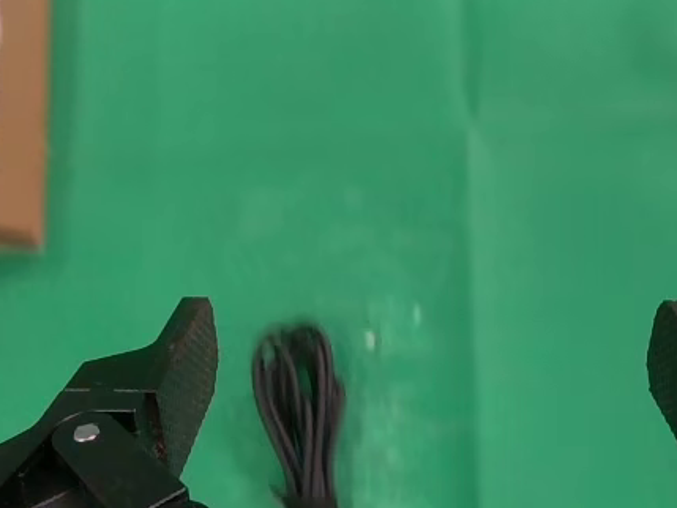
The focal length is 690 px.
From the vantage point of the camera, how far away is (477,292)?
34.6cm

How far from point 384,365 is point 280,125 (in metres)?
0.140

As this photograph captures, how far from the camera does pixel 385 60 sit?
369 mm

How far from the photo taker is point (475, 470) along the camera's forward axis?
0.338m

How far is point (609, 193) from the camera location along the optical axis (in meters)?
0.341

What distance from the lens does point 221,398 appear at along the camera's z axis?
36.4 cm

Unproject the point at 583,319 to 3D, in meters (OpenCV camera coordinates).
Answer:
(0.123, 0.033, 0.336)

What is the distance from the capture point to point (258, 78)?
381mm

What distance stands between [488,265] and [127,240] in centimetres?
19.5

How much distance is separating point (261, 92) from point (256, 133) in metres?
0.023

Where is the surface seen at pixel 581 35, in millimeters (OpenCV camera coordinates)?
(127, -114, 352)

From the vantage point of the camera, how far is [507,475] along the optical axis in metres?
0.335

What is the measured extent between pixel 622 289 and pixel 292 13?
0.228 metres

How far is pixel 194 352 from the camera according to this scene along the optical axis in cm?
14.2

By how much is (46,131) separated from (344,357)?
21.1cm

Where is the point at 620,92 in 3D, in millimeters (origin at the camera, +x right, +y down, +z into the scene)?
(146, -84, 346)

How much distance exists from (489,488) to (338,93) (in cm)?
22.0

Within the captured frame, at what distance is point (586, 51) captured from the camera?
0.351 meters
